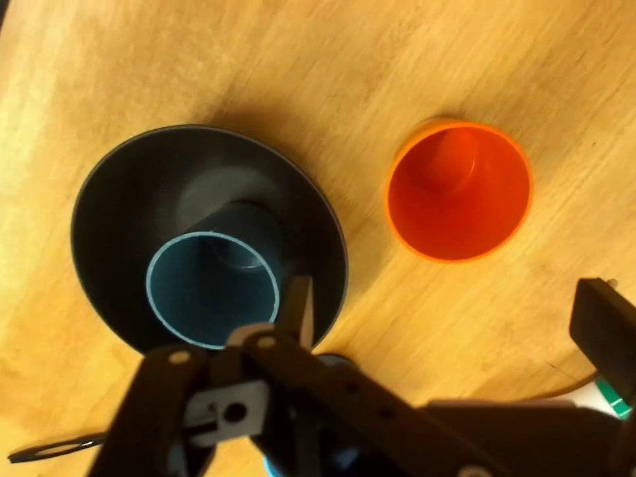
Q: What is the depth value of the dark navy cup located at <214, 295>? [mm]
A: 345 mm
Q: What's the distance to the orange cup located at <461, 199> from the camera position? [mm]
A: 322 mm
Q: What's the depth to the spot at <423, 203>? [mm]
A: 327 mm
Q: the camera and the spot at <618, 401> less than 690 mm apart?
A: Yes
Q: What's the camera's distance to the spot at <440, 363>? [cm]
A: 39.2 cm
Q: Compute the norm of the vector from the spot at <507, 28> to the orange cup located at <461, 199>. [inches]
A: 4.3 in
